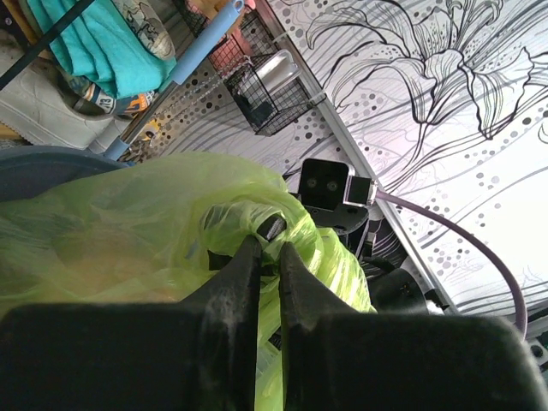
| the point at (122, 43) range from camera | 16.9 in |
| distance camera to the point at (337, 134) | 30.1 in |
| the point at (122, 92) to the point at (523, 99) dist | 30.3 in |
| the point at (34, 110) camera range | 19.2 in |
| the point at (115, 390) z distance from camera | 1.1 in |
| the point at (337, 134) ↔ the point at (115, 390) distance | 30.6 in |
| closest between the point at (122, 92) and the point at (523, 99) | the point at (122, 92) |
